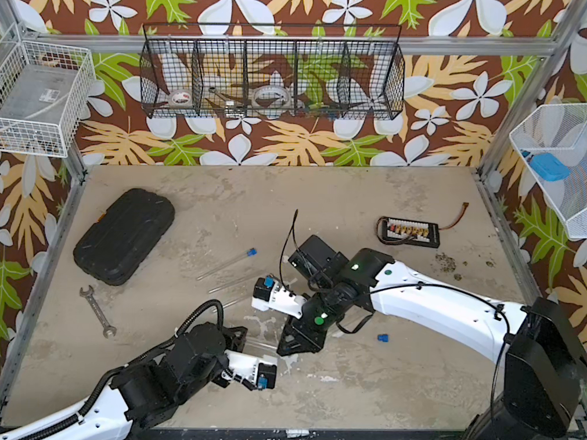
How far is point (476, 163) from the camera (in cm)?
125.8
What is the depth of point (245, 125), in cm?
115.9
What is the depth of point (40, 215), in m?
1.079
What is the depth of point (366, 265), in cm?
61.1
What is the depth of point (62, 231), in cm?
114.1
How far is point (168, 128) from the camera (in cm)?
116.6
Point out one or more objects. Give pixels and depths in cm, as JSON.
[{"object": "blue item in basket", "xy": [551, 169], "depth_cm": 86.8}, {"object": "black tool case", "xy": [125, 236], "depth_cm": 100.5}, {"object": "clear plastic box", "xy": [40, 93], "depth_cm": 87.5}, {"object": "black wire basket", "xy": [314, 72], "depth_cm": 99.8}, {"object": "white mesh basket", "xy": [576, 154], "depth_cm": 89.9}, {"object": "white wire basket", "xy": [32, 98], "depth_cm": 87.3}]
